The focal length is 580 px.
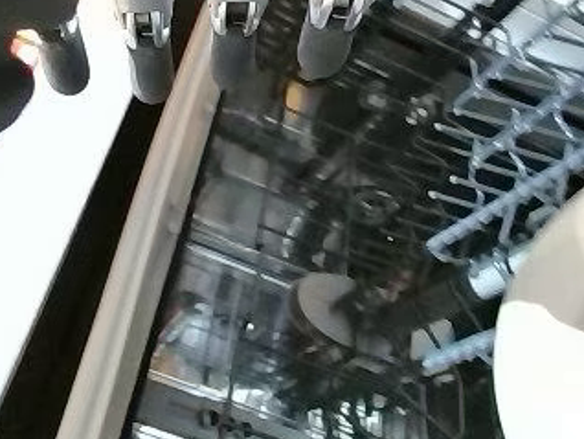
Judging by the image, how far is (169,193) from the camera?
0.311 meters

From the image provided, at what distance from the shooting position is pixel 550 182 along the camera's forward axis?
0.379 meters

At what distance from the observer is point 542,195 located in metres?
0.381

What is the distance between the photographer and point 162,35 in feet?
0.529

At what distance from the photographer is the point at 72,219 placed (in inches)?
8.28

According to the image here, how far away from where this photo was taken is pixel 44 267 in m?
0.194

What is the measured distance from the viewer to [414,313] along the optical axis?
45.1 cm

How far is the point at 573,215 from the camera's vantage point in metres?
0.183

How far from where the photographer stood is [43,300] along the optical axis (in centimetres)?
18.8
